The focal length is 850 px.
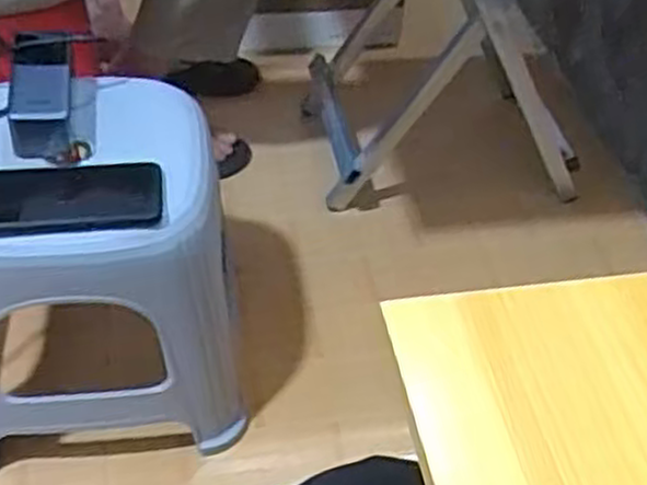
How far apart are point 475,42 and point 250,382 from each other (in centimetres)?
51.3

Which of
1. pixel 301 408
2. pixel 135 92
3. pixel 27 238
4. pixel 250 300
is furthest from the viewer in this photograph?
pixel 250 300

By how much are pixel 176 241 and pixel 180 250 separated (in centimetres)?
1.0

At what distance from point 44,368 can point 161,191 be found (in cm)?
37.4

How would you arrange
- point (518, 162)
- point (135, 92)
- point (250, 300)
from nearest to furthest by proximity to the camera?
point (135, 92), point (250, 300), point (518, 162)

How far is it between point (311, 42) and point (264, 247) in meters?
0.476

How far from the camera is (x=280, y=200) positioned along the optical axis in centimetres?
122.0

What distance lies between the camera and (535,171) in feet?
4.284

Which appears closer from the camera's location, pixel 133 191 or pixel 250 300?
pixel 133 191

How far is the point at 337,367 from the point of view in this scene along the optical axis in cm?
101.2

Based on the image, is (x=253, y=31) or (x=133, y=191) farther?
(x=253, y=31)

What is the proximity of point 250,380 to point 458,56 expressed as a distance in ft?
1.593

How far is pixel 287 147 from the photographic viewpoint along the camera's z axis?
1.299 m

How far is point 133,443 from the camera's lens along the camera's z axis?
918 millimetres

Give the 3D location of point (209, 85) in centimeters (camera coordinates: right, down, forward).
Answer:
(-19.1, -26.2, 142.6)

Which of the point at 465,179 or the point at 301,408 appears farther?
the point at 465,179

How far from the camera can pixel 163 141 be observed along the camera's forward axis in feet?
2.721

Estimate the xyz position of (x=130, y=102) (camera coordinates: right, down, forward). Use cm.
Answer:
(-19.6, -14.2, 86.6)

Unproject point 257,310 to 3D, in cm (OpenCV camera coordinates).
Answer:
(-8.3, 8.6, 107.4)

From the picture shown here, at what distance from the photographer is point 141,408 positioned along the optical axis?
85.5cm

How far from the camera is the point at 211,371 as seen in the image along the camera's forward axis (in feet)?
2.833

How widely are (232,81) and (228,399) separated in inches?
26.82

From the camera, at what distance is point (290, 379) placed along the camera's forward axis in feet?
3.292
